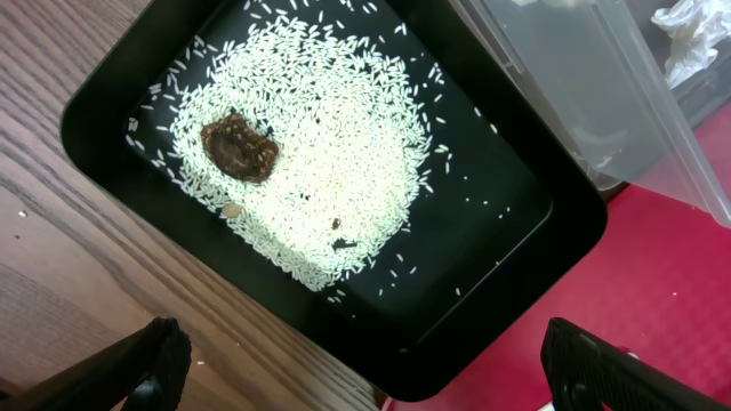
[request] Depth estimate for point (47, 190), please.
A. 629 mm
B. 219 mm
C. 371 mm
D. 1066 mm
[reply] B. 219 mm
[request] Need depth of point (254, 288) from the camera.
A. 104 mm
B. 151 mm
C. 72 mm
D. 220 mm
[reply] D. 220 mm
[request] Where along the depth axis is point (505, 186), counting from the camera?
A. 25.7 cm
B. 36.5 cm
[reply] A. 25.7 cm
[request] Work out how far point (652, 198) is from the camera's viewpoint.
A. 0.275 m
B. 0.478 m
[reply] A. 0.275 m
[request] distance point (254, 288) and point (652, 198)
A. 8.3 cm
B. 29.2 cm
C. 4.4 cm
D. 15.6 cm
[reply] B. 29.2 cm
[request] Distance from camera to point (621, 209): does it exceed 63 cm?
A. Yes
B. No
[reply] B. No
